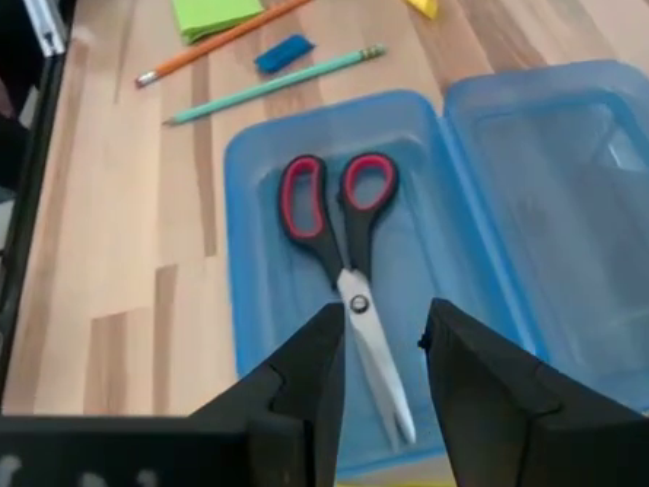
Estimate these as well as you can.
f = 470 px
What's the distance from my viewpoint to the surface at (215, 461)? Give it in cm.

3.5 cm from the camera.

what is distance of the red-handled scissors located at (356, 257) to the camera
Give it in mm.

Roughly 285 mm from the viewpoint.

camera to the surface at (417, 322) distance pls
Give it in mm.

Approximately 265 mm.

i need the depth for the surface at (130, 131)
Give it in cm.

Depth: 39.4 cm.

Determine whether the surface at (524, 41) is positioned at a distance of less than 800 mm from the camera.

yes

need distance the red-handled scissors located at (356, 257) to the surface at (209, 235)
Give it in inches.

Around 4.2 in.

